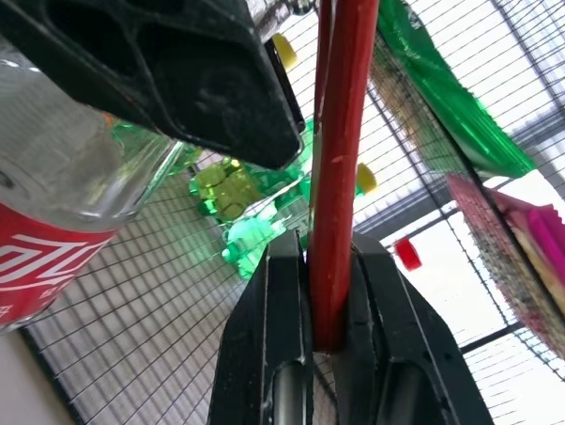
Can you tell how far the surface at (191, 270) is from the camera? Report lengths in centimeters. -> 32.2 cm
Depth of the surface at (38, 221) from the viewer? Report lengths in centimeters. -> 9.2 cm
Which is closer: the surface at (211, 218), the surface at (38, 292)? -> the surface at (38, 292)
